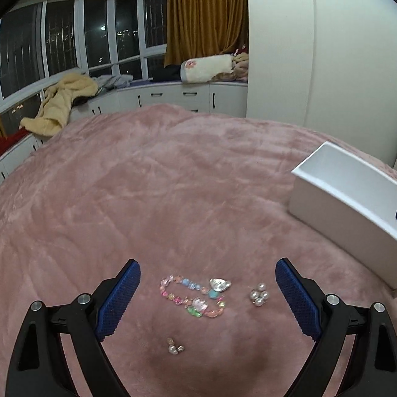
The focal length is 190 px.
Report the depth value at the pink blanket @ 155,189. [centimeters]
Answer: 36.3 cm
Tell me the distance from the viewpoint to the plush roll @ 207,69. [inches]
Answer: 49.1 in
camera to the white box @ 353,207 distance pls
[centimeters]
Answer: 19.1 cm
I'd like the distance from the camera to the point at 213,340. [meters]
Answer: 0.175 m
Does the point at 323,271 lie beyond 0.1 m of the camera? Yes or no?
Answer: yes
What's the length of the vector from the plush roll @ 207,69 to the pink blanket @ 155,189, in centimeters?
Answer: 136.1 cm
